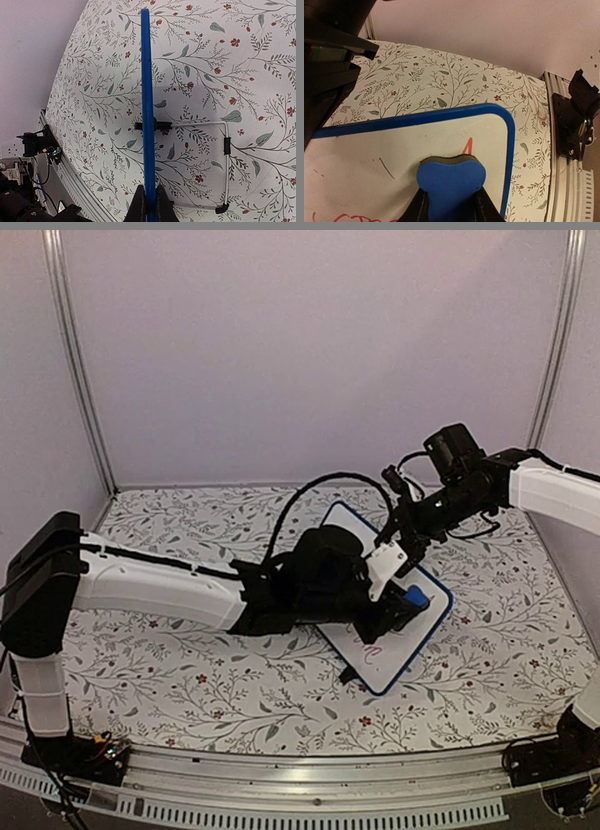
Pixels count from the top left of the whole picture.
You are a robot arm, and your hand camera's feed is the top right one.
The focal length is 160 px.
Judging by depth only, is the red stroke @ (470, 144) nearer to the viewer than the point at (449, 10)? Yes.
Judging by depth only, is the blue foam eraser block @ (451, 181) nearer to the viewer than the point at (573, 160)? Yes.
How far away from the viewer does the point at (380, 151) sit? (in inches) Around 3.4 in.
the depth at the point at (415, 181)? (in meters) Around 0.094 m.
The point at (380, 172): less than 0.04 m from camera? No.
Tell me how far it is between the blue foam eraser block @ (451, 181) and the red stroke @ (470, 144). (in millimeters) Around 26 mm.
